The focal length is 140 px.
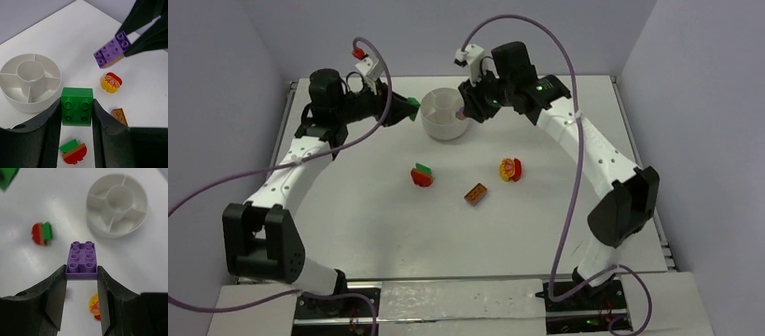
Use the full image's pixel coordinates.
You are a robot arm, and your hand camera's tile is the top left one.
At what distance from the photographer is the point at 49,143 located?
89mm

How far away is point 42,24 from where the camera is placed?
581 mm

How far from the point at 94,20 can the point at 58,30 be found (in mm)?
214

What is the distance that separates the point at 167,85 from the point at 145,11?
47.9 centimetres

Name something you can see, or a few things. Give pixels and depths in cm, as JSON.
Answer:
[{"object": "green brick", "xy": [77, 107], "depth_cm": 13.5}]

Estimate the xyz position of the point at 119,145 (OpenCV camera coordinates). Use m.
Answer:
(0.012, 0.021, 0.047)

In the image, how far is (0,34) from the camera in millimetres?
457

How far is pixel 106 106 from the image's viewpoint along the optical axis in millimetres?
458

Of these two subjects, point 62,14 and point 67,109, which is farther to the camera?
point 62,14

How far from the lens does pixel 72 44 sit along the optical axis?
22.30 inches

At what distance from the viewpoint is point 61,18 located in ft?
2.08

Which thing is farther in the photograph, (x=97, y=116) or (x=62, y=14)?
(x=62, y=14)

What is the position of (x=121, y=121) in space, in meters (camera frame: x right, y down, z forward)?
(0.112, 0.112, 0.412)

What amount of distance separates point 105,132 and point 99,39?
1.979ft

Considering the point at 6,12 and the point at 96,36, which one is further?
the point at 96,36

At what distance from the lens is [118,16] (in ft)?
2.51

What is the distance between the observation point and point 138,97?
20.15 inches

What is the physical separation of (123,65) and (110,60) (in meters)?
0.38
